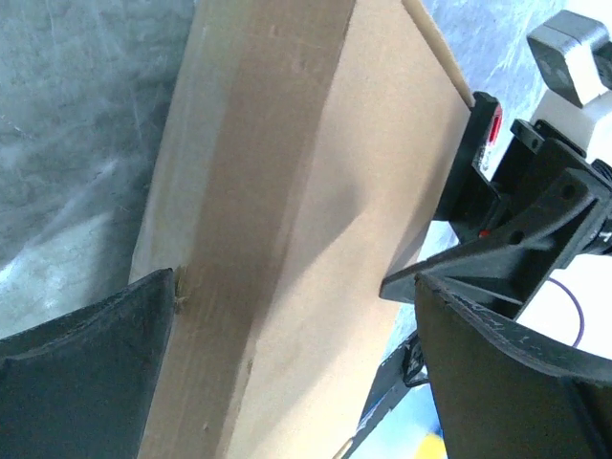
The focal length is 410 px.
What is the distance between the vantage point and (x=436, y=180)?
26.1 cm

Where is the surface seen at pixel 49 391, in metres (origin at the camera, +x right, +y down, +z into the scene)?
(-0.047, 0.030, 0.076)

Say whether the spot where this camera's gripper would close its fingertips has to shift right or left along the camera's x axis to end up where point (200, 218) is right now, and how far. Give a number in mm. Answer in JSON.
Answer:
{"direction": "left", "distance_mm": 33}

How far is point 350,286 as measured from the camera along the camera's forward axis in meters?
0.20

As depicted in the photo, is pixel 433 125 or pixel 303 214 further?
pixel 433 125

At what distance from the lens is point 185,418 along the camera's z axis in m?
0.15

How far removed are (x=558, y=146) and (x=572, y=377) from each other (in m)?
0.21

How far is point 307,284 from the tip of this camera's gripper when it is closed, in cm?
1.0

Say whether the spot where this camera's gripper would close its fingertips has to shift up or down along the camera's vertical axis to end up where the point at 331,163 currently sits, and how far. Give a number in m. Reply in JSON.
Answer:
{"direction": "up", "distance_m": 0.041}

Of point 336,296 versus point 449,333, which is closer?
point 449,333

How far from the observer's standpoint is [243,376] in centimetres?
14.3

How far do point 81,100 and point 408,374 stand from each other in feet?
1.67

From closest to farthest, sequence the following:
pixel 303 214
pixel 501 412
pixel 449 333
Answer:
1. pixel 501 412
2. pixel 449 333
3. pixel 303 214

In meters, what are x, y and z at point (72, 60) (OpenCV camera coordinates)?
(-0.080, -0.058, 0.143)

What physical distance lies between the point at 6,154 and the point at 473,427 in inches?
6.37

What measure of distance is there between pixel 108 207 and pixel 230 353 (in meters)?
0.08

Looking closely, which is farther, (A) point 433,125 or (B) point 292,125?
(A) point 433,125

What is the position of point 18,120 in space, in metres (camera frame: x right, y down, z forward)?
(-0.095, -0.036, 0.137)

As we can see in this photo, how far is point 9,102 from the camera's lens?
0.439 feet

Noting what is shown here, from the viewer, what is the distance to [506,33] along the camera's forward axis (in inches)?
16.91

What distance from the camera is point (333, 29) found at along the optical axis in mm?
121

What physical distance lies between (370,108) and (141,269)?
0.11 metres

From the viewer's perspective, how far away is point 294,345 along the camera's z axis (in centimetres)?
16.8

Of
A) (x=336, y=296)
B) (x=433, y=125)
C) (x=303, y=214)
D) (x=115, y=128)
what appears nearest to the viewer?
(x=303, y=214)

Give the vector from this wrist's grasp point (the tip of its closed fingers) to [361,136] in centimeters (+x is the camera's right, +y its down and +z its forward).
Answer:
(2.4, -5.3, 0.5)

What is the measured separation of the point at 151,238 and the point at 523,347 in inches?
4.99

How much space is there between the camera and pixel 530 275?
222 millimetres
